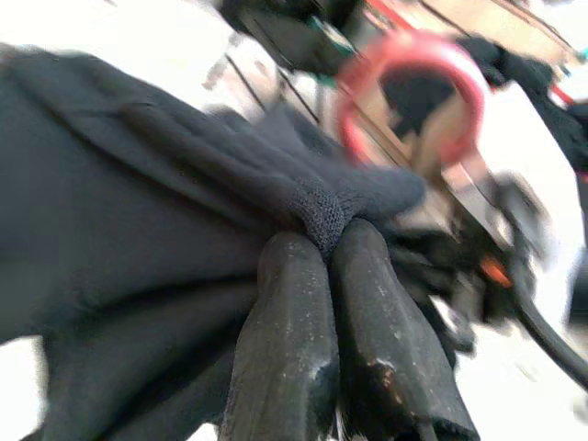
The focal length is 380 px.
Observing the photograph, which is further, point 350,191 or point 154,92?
point 154,92

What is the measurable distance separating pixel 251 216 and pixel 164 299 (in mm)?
33

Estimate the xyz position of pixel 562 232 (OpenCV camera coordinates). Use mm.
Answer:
(79, 3, 111)

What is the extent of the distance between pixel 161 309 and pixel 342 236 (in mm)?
55

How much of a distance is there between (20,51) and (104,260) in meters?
0.09

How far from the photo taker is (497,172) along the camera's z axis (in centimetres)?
11.3

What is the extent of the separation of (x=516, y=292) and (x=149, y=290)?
0.10m

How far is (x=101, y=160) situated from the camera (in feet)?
0.35

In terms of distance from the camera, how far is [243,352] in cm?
5.5

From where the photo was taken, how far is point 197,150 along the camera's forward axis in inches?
3.79

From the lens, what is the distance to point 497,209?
4.37 inches

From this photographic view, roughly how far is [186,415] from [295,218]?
0.06 metres

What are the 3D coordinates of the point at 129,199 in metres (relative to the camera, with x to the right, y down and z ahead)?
(-0.047, -0.006, 0.104)

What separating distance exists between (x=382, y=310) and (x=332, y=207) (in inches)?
1.07

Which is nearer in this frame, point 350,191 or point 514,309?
point 350,191

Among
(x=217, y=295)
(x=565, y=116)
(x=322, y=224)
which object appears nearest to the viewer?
(x=322, y=224)

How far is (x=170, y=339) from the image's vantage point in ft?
0.31

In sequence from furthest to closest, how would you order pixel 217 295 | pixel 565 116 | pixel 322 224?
pixel 565 116 → pixel 217 295 → pixel 322 224

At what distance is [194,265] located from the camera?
98 mm

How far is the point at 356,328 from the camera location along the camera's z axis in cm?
5.3

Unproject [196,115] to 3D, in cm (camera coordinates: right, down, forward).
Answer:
(-2.8, -2.9, 10.2)

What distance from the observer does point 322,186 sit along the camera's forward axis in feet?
0.26
